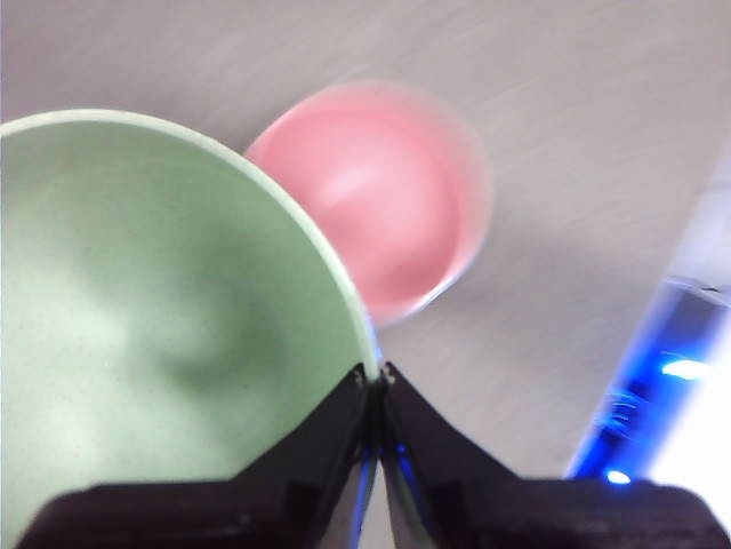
How much distance separates the camera from pixel column 698, row 48?
Answer:
About 39.2 centimeters.
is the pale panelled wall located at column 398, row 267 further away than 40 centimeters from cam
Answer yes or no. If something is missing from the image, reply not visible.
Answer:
not visible
Nearer to camera: pixel column 167, row 446, or pixel column 519, row 190?
Answer:
Pixel column 167, row 446.
What depth does the camera see the green bowl located at column 147, row 321 at? If something is missing from the image, reply not visible.
Answer:
About 17.9 centimeters.
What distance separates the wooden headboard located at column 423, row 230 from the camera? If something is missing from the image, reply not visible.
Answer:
not visible
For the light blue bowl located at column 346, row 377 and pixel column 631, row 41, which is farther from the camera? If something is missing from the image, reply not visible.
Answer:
not visible
